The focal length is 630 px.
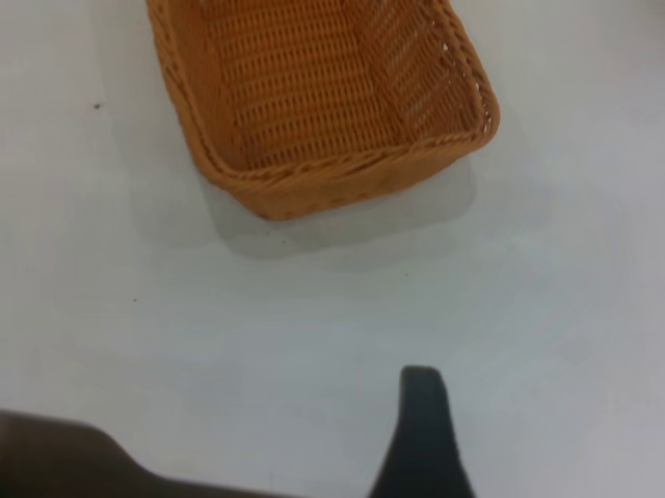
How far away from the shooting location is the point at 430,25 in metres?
0.47

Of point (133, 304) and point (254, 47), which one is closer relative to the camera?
point (133, 304)

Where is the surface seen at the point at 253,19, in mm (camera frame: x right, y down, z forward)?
(-63, -202, 545)

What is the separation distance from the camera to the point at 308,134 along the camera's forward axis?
0.49 meters

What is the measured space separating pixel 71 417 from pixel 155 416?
52 mm

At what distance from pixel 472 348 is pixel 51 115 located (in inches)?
14.43

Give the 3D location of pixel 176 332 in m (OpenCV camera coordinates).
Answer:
(-0.103, 0.054, 0.431)

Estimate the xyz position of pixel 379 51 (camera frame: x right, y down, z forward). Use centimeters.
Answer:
(4.4, -16.9, 52.7)

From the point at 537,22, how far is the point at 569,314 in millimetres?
282

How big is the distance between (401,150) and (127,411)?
239mm

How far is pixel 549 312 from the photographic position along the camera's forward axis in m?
0.45

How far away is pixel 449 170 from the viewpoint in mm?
502

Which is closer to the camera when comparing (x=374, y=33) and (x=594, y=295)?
(x=594, y=295)

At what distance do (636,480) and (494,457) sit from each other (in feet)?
0.30

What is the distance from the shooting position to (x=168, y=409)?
408 millimetres

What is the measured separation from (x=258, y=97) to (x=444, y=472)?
455 millimetres

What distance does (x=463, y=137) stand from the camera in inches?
15.63

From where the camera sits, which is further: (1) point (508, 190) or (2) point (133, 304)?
(1) point (508, 190)

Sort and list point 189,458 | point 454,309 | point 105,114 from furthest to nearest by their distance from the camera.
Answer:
point 105,114 → point 454,309 → point 189,458

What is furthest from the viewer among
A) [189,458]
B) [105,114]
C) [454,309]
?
[105,114]

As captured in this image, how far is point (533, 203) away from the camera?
1.619 ft

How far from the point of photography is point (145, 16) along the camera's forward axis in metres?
0.55

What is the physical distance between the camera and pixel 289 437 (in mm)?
405
